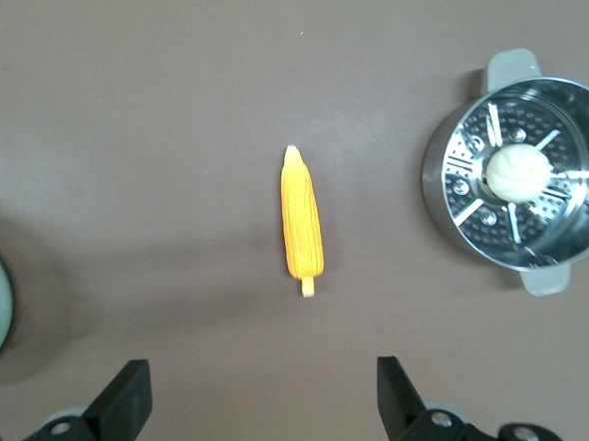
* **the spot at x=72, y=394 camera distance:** 22.9 inches
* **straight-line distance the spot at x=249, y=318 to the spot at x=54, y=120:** 15.6 inches
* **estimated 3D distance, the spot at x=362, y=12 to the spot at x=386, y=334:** 18.1 inches
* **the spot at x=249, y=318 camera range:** 22.4 inches
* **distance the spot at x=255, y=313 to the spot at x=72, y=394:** 12.3 inches
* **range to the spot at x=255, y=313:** 22.4 inches
